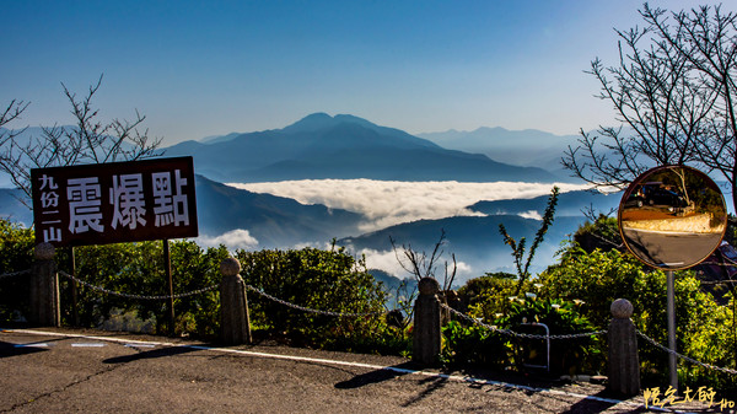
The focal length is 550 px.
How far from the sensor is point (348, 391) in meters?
5.87

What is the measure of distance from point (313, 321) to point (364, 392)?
291 cm

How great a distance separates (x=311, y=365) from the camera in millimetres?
6750

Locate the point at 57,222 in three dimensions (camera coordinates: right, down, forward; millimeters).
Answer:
(-5039, 258, 8883)

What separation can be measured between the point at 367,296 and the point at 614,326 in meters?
4.10

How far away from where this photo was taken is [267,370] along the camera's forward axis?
6535 mm

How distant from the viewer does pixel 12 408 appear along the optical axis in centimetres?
536

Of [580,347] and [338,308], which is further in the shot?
[338,308]

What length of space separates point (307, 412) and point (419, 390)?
50.8 inches

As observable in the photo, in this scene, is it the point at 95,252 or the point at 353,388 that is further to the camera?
the point at 95,252

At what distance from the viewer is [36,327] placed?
8.81 meters

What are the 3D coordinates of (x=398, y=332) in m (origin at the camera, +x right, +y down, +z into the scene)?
(0.47, 1.97, 8.65)

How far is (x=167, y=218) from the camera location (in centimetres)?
874

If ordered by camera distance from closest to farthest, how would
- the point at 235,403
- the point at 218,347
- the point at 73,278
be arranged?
the point at 235,403 → the point at 218,347 → the point at 73,278

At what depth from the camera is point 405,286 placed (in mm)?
9586

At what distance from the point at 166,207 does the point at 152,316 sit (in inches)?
90.1

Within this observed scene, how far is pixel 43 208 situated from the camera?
887cm

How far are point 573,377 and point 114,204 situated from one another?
7.20 metres

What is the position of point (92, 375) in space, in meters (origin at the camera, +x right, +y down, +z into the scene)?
(-3.19, 1.95, 6.35)

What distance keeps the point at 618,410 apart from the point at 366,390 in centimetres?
252

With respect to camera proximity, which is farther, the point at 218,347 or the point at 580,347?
the point at 218,347

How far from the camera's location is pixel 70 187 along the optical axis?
8.86 metres

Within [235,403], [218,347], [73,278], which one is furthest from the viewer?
[73,278]
